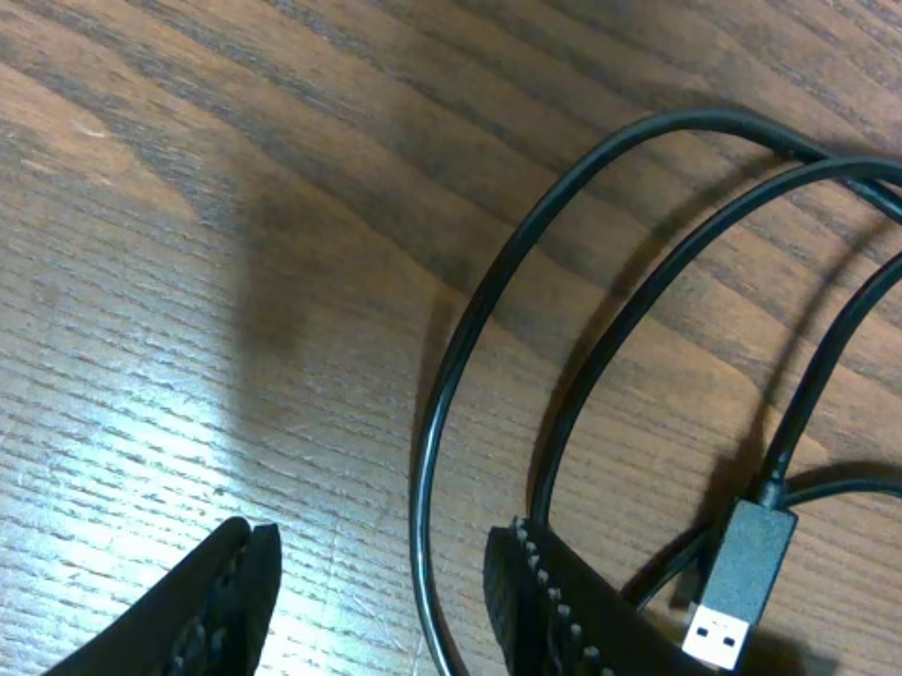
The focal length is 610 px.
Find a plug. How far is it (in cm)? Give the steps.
Position in the image: (760, 532)
Opposite edges: (710, 573), (767, 594)
Size in the image = √((767 − 710)² + (594 − 573)²) = 61 px
Actual size ≈ 1.4 cm
Distance from the camera = focal length × actual size ÷ size in the image = 610 × 1.4 ÷ 61 = 14.0 cm
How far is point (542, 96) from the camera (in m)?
0.129
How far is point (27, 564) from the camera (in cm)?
13.1
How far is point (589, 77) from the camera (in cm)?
13.0
